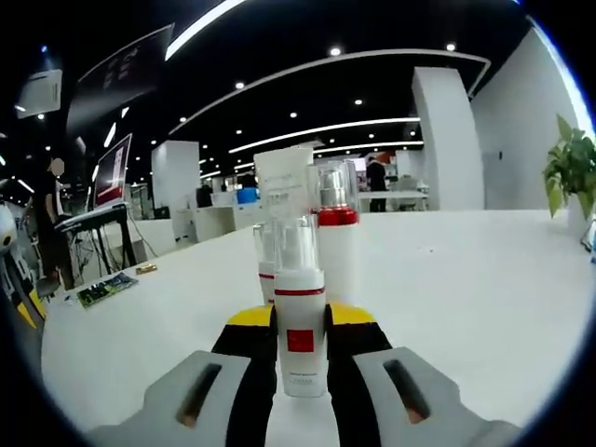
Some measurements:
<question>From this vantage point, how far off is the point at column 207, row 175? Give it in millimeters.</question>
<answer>4976 millimeters or so.</answer>
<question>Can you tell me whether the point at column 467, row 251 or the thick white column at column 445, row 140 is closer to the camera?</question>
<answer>The point at column 467, row 251, by the look of it.</answer>
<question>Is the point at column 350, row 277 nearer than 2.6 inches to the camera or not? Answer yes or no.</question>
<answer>No.</answer>
